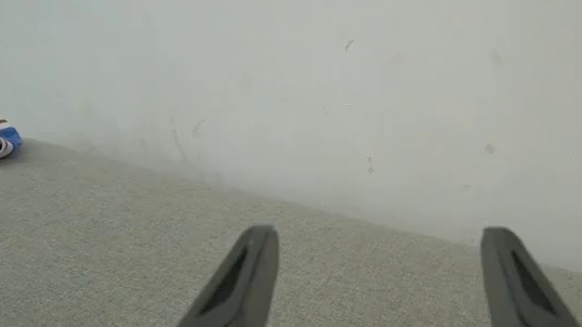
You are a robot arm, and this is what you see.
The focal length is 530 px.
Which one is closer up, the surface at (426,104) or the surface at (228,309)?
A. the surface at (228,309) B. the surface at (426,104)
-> A. the surface at (228,309)
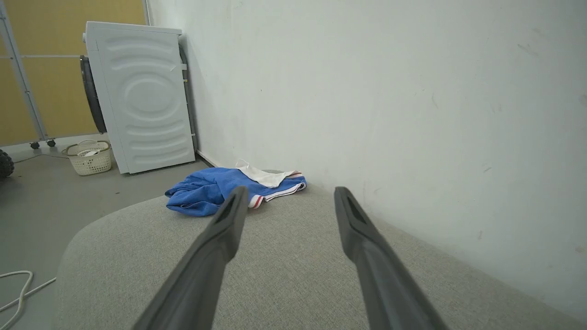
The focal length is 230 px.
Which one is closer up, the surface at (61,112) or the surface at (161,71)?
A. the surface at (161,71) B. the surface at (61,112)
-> A. the surface at (161,71)
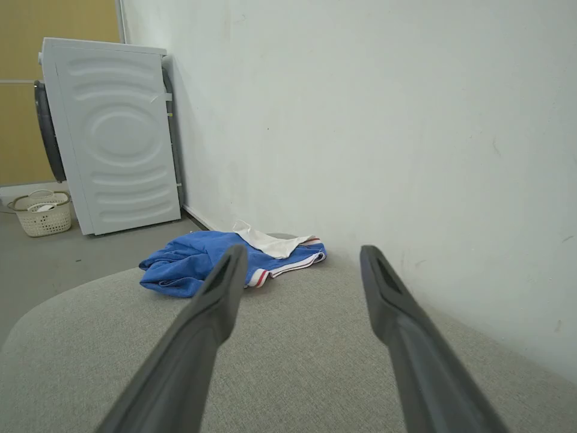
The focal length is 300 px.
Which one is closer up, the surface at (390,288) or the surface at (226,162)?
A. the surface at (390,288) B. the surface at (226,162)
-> A. the surface at (390,288)
